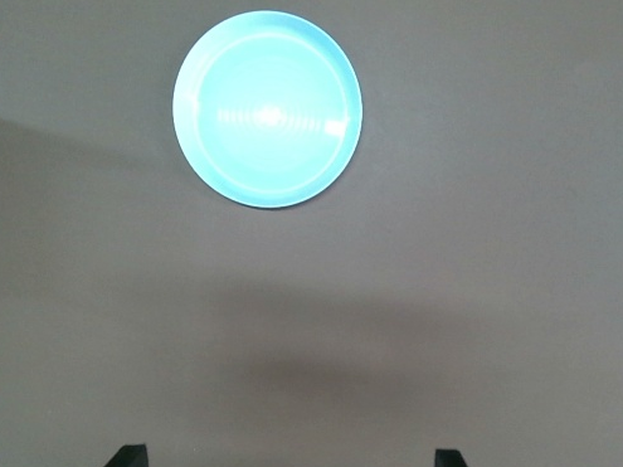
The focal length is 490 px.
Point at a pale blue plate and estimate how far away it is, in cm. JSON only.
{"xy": [268, 110], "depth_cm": 48.8}
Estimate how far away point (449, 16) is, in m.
0.47
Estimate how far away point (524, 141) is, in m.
0.49
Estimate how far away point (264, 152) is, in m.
0.50
